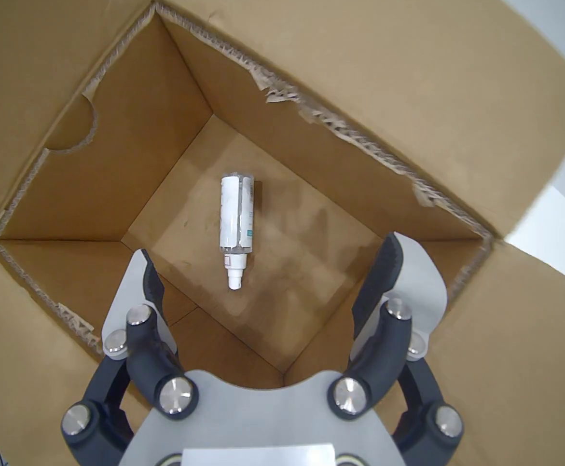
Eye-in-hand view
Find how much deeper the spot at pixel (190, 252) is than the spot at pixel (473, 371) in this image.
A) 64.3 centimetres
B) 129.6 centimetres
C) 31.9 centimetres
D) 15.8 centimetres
D) 15.8 centimetres

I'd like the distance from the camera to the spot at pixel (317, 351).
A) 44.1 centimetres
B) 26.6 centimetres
B) 26.6 centimetres

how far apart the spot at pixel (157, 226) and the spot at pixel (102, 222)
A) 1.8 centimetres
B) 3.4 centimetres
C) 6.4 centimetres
C) 6.4 centimetres

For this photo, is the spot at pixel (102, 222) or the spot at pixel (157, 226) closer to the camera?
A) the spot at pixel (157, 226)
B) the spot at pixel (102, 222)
B) the spot at pixel (102, 222)

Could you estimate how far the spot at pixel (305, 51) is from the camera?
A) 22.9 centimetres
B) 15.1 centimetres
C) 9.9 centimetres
B) 15.1 centimetres

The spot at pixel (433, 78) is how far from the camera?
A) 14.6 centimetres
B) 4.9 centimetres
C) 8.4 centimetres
A) 14.6 centimetres

